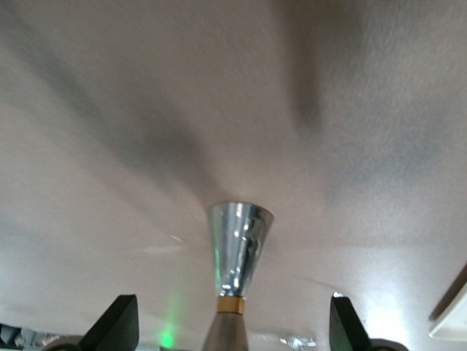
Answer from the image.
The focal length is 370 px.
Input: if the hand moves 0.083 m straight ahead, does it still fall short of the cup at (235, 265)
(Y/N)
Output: N.
